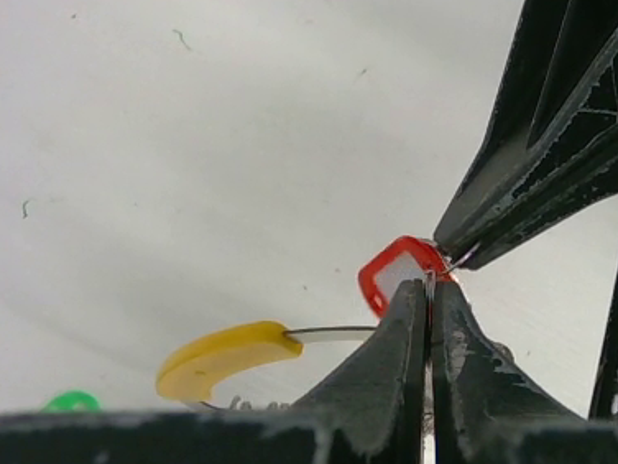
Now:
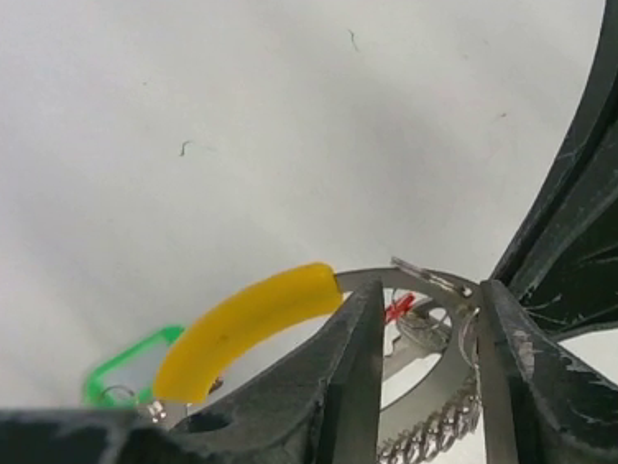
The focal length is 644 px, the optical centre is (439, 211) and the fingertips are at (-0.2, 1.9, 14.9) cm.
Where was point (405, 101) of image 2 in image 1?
[257, 86]
